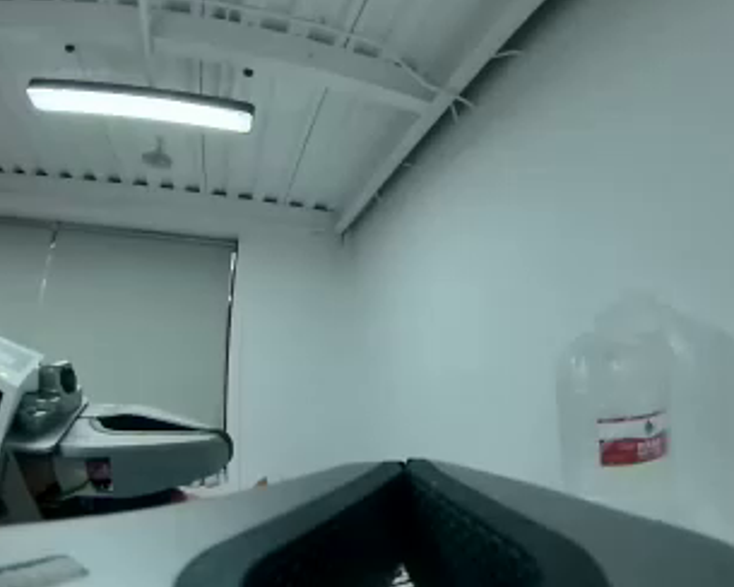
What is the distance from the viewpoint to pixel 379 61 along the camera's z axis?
175.5 cm

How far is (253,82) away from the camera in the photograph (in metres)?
1.933

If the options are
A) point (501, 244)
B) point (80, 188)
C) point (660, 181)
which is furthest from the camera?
point (80, 188)

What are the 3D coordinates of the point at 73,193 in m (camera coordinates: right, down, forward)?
(-2.678, -0.876, 2.816)

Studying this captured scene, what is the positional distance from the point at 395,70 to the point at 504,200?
955 millimetres

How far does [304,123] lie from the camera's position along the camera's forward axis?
2.312 meters

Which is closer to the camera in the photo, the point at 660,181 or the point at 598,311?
the point at 660,181

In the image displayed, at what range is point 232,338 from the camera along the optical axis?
3080mm

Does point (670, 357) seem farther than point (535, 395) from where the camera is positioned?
No

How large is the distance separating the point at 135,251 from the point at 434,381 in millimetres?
2943

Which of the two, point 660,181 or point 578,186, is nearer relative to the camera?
point 660,181

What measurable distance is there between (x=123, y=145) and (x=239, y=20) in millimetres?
1554

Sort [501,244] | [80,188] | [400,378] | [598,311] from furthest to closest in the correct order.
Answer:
[80,188] → [400,378] → [501,244] → [598,311]

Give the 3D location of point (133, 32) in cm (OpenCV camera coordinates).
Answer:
(-109.5, -117.0, 131.7)

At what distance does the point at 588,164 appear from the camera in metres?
1.113

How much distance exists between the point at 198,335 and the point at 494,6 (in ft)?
10.715

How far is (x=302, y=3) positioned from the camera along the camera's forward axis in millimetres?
1426

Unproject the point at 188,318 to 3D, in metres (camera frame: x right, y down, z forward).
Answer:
(-1.621, 0.232, 3.186)

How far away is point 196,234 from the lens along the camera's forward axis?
326.7 centimetres

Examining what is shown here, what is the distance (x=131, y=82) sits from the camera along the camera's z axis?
1.808 m

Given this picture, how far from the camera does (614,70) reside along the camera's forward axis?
0.983m

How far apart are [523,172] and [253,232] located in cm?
260.7

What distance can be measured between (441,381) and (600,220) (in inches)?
46.24
